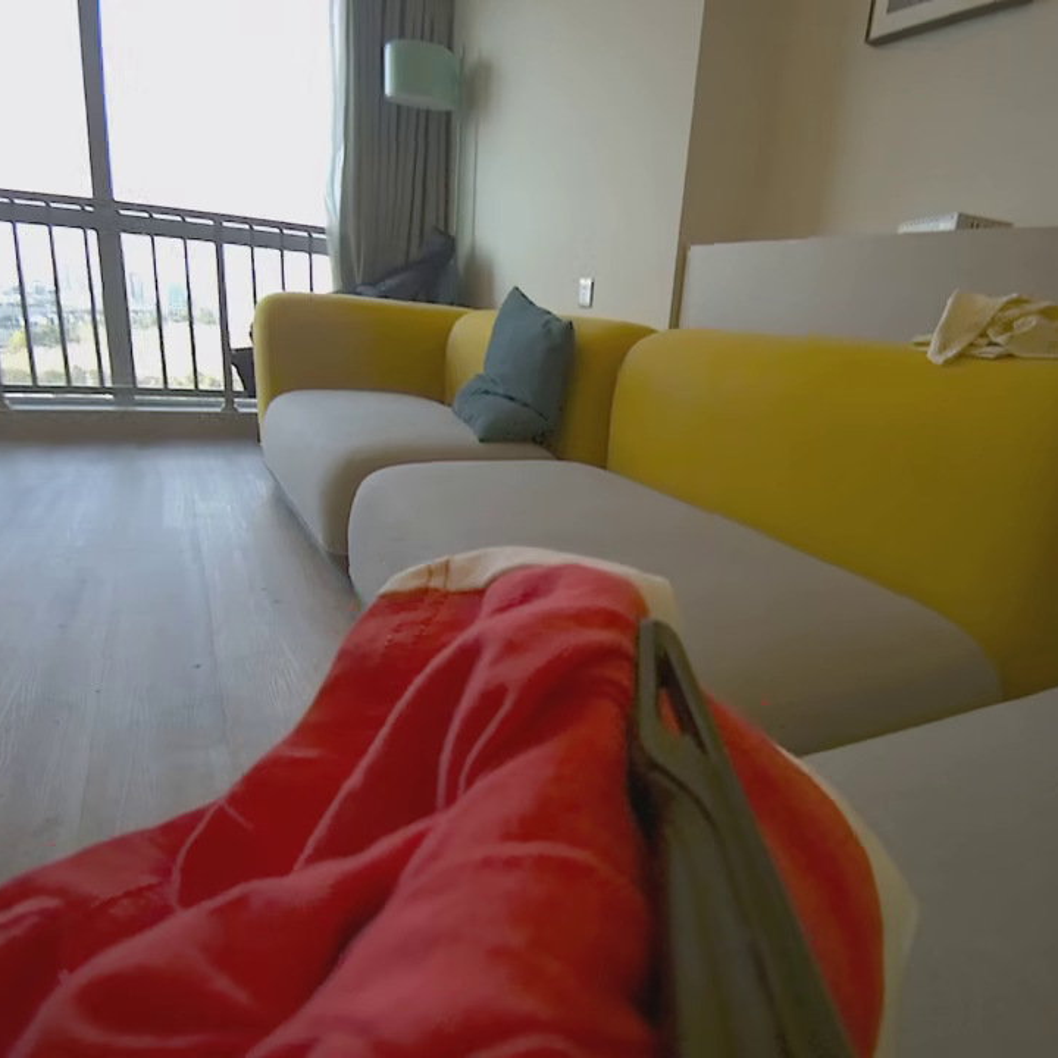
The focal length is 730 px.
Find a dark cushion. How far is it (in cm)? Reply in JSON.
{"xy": [519, 387], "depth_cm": 177.8}
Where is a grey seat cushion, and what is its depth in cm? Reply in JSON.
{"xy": [838, 663], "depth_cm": 74.2}
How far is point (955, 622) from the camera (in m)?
0.903
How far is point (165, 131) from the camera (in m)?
2.915
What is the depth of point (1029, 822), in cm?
48.8
